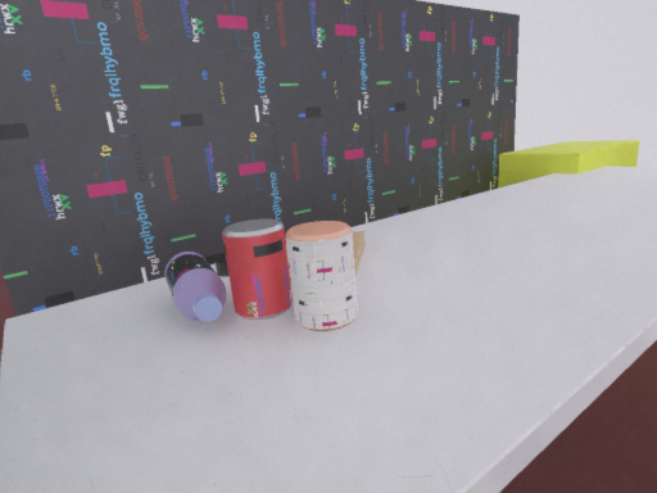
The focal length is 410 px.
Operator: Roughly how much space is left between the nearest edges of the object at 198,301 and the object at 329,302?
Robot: 0.081 meters
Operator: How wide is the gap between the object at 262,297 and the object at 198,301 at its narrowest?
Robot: 0.007 meters
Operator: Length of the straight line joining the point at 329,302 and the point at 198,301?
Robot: 0.147 meters
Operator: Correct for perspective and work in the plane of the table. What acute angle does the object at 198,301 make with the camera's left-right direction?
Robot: 63°
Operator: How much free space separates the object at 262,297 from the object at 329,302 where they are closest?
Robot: 0.017 meters
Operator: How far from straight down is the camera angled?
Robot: 74°
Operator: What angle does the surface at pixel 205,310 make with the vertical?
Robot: 0°
